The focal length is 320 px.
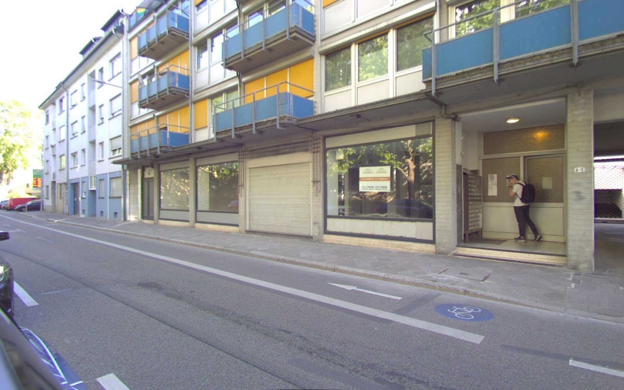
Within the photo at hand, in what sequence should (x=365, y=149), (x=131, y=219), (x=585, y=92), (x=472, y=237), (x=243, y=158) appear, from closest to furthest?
1. (x=585, y=92)
2. (x=472, y=237)
3. (x=365, y=149)
4. (x=243, y=158)
5. (x=131, y=219)

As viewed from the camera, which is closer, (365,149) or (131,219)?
(365,149)

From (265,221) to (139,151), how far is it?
28.3ft

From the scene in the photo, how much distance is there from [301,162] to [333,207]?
6.16ft

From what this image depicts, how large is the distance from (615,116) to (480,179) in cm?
352

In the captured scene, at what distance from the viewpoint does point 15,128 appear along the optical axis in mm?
76607

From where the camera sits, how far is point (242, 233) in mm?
13092

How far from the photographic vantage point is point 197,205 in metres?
15.9

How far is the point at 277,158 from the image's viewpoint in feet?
39.0

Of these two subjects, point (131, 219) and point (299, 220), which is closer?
point (299, 220)

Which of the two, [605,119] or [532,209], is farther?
[532,209]

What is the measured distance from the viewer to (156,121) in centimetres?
1853

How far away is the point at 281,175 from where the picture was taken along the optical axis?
38.8 ft

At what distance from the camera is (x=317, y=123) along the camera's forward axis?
379 inches

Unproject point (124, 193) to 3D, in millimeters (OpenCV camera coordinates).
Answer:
(-12155, -12, 21537)

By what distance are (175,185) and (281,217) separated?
1016 cm

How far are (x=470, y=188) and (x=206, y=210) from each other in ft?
40.0

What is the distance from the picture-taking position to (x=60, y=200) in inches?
1329

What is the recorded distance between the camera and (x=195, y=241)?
11757 mm

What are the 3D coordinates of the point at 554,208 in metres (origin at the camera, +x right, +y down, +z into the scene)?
(6.49, 0.38, 8.49)

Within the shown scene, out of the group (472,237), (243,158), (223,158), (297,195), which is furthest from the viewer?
(223,158)

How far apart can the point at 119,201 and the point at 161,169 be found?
20.4 ft

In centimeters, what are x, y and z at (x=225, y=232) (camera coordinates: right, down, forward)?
(-352, 162, 1395)
